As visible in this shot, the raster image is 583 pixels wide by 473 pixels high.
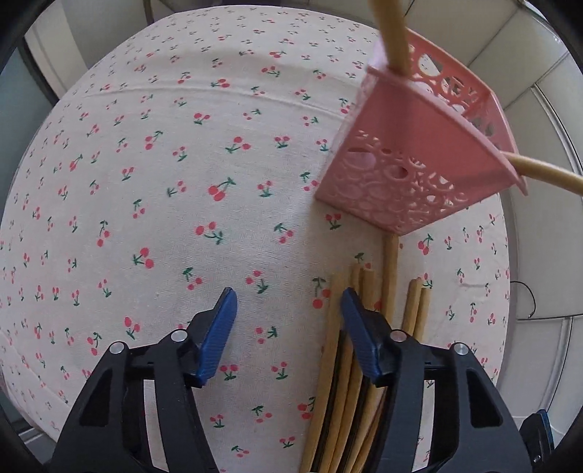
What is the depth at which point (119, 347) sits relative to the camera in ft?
0.197

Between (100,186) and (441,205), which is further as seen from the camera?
(100,186)

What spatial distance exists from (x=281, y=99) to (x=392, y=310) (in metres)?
0.179

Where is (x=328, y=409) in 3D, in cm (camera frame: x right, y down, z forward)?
(2.4, 11.1, 11.3)

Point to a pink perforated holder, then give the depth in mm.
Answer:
[415,146], 68 mm

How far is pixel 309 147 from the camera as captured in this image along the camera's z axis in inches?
6.01

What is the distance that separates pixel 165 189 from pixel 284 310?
0.353 ft

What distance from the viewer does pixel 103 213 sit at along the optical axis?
117 millimetres

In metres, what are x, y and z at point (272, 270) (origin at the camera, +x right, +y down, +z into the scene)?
(-0.011, 0.019, 0.129)

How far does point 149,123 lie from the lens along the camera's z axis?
0.138 m

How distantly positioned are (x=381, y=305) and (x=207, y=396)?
0.125 m

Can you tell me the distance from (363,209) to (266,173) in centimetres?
6.6

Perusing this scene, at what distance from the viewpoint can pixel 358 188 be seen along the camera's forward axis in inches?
4.51

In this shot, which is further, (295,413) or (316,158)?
(316,158)

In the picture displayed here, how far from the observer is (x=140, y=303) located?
0.111m

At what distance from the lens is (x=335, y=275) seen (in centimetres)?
13.4

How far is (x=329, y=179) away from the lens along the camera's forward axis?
0.117 metres

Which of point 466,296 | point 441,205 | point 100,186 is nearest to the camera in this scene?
point 441,205
